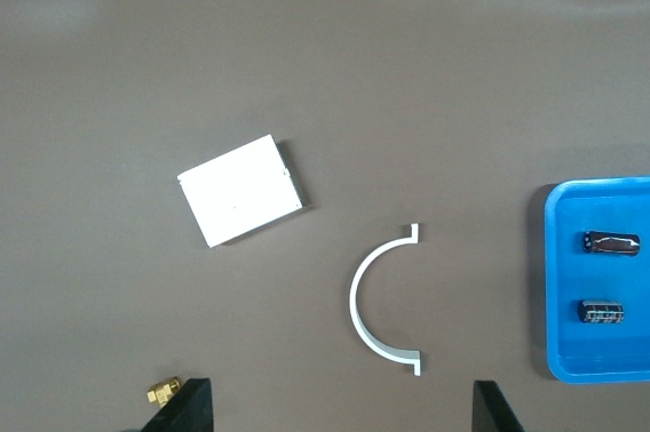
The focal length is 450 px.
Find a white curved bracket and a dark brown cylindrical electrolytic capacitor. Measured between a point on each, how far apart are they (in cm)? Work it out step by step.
White curved bracket: pixel (403, 357), depth ≈ 58.2 cm
Dark brown cylindrical electrolytic capacitor: pixel (596, 242), depth ≈ 55.7 cm
Difference in the image plane ≈ 28.5 cm
Depth difference = 58.2 - 55.7 = 2.5 cm
Straight-line distance = √(difference in the image plane² + depth difference²) = √(28.5² + 2.5²) = 28.6 cm
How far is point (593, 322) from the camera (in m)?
0.593
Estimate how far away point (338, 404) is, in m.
0.611
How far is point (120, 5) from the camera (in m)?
0.570
